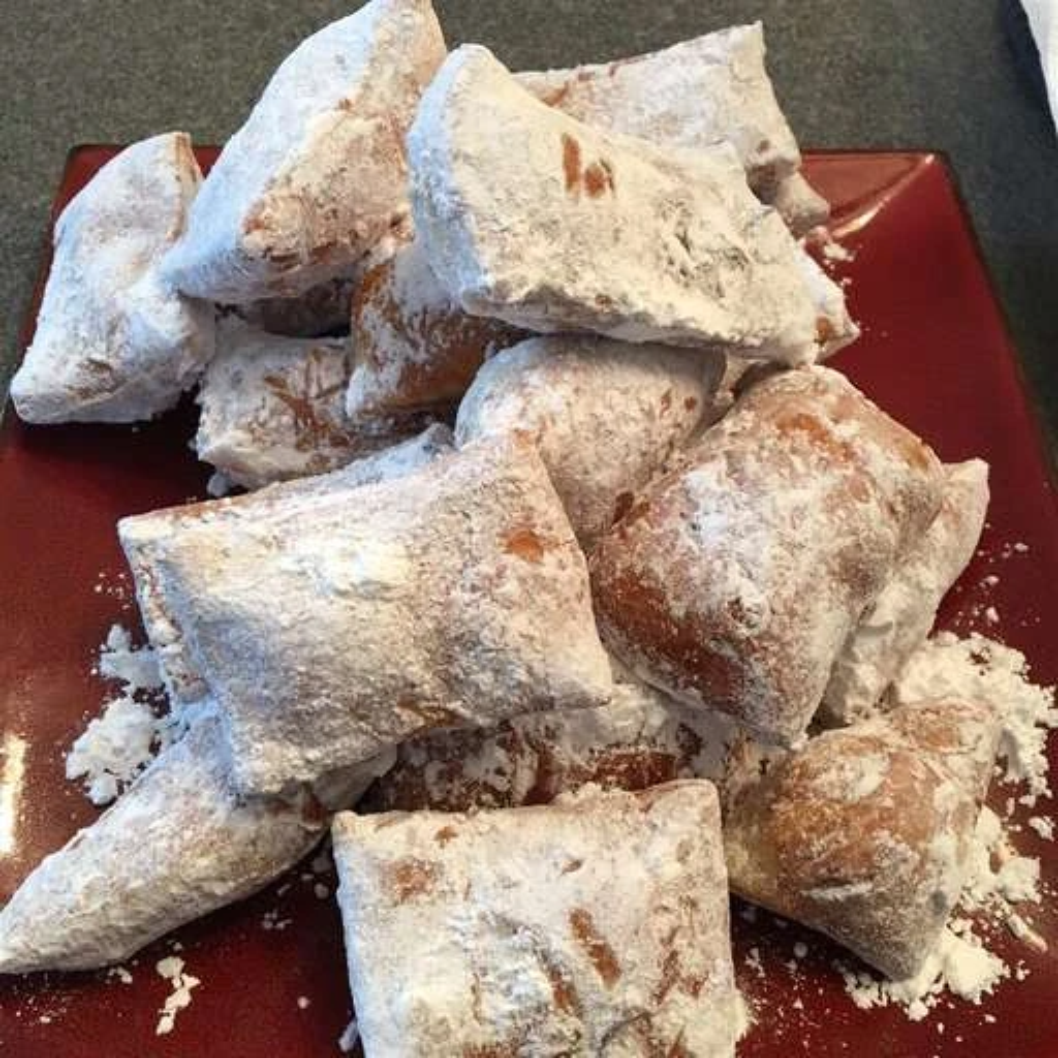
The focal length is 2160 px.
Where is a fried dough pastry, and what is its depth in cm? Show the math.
Location: (383, 612)
Edges: (164, 658), (585, 571)
Size in the image = √((585 - 164)² + (658 - 571)²) = 430 px
Physical size ≈ 8.5 cm
Distance from the camera = focal length × physical size / size in the image = 2160 × 8.5 / 430 = 42.7 cm
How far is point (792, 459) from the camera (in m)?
0.450
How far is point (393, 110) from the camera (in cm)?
48.7
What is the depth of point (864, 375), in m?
0.548
